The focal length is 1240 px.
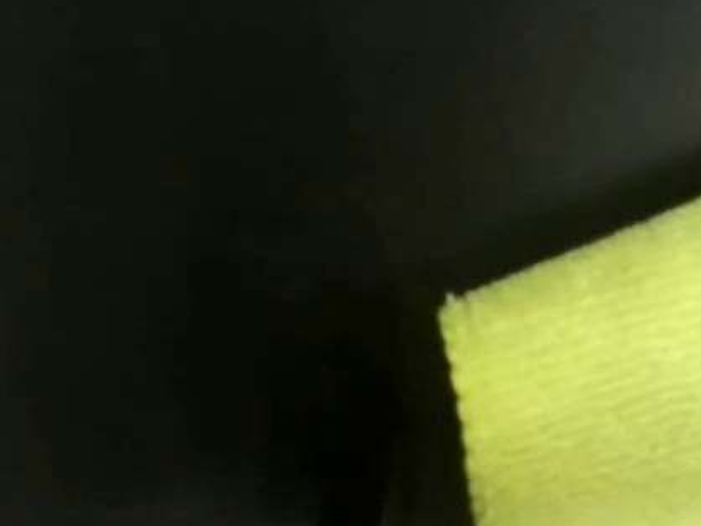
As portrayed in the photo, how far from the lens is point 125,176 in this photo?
0.153 meters

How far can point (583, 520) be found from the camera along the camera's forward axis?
157 mm

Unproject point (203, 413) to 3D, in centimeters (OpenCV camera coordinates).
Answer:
(-1.8, 1.9, 15.8)

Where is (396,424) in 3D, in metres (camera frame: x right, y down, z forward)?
(0.006, 0.021, 0.161)

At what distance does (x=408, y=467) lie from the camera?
16.2 centimetres

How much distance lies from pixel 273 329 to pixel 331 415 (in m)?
0.014

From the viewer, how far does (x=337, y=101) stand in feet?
0.507

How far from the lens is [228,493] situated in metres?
0.160

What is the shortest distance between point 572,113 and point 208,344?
55mm

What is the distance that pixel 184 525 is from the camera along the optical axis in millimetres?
159

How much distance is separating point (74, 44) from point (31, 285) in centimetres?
2.9

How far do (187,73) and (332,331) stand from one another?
3.6 cm

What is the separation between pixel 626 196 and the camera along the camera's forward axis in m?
0.161

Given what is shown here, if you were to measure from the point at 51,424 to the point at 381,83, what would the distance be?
58mm

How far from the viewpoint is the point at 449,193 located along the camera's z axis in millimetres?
158

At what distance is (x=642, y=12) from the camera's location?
158 mm

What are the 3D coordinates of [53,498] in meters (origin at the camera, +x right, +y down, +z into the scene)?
(-0.036, 0.029, 0.157)
